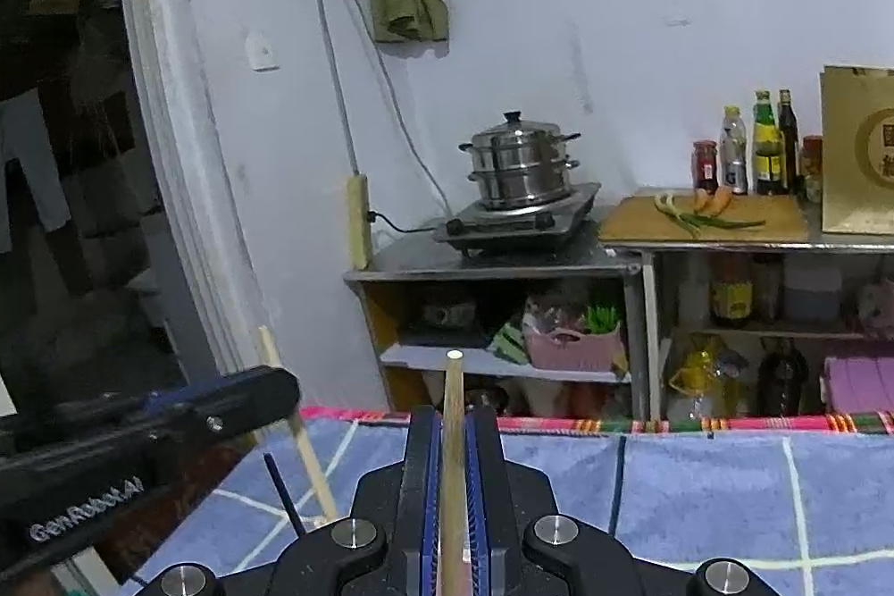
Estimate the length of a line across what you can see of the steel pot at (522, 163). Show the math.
True span ≈ 24.8 cm
Edges: (469, 177), (565, 146)
Span in the image = √((565 − 469)² + (177 − 146)²) = 101 px
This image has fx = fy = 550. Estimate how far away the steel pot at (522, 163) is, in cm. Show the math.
Distance from the camera = focal length × true span ÷ span in the image = 550 × 24.8 ÷ 101 = 135.0 cm
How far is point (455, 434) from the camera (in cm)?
11.2
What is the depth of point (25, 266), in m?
2.28
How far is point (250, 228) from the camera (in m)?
1.16
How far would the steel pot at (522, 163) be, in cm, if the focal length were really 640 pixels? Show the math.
Distance from the camera = focal length × true span ÷ span in the image = 640 × 24.8 ÷ 101 = 157.1 cm
